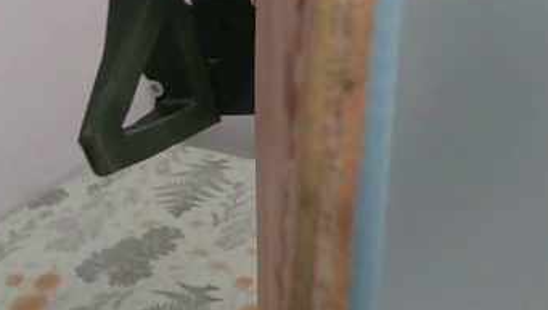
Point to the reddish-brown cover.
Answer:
[325, 44]

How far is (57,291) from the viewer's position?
0.752 m

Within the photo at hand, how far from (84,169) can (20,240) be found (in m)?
0.179

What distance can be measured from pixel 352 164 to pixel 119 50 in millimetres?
162

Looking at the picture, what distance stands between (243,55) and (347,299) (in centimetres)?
20.1

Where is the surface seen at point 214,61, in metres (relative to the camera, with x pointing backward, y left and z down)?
(-0.256, 0.022, -0.035)

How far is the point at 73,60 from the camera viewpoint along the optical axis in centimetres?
95.0

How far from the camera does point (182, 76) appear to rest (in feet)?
0.798

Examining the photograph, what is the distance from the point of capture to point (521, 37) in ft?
0.546

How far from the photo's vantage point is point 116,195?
926mm

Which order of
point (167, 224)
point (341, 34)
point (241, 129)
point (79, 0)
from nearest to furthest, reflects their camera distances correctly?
point (341, 34)
point (167, 224)
point (79, 0)
point (241, 129)

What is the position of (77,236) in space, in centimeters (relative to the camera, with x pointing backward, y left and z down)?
(-84.2, 23.1, 9.6)

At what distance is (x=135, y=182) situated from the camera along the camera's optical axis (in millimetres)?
953

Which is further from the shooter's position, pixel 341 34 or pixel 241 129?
pixel 241 129

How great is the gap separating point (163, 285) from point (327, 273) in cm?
71.1

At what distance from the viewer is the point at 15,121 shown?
0.882 m

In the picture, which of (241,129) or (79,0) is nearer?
(79,0)

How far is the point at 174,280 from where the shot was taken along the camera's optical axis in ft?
2.480
